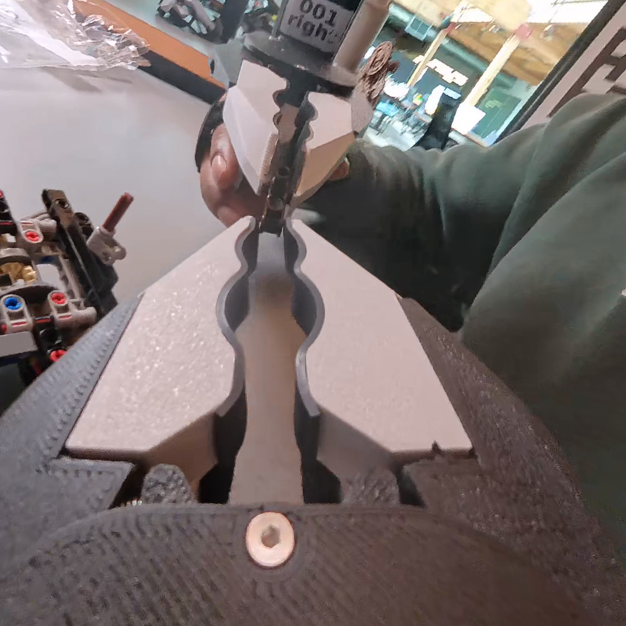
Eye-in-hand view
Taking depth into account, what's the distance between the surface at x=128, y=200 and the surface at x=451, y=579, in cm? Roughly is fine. 15 cm.
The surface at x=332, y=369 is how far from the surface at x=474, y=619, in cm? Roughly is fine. 4 cm.
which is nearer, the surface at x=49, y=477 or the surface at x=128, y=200 The surface at x=49, y=477.
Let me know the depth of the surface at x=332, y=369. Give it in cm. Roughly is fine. 8 cm.
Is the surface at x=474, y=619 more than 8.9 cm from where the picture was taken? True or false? False.
